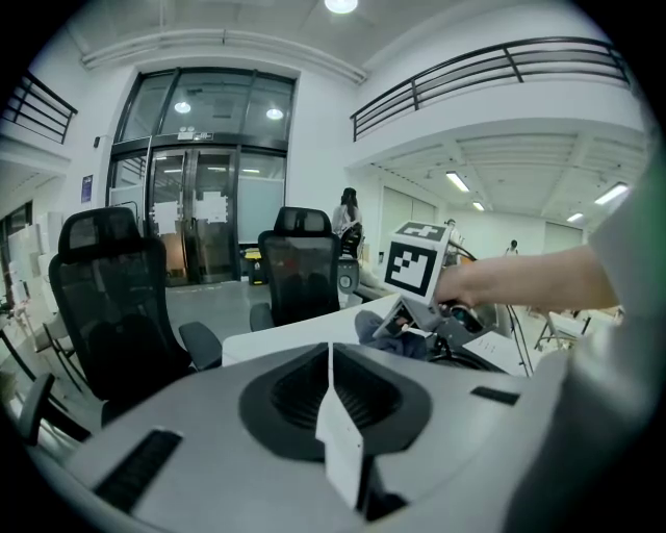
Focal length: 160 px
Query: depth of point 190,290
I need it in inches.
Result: About 83 inches
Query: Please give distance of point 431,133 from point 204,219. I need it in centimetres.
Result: About 359 centimetres
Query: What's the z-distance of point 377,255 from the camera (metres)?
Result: About 3.96 metres
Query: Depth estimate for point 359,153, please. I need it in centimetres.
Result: About 252 centimetres
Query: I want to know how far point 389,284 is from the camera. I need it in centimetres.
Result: About 18 centimetres
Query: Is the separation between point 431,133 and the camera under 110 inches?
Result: Yes
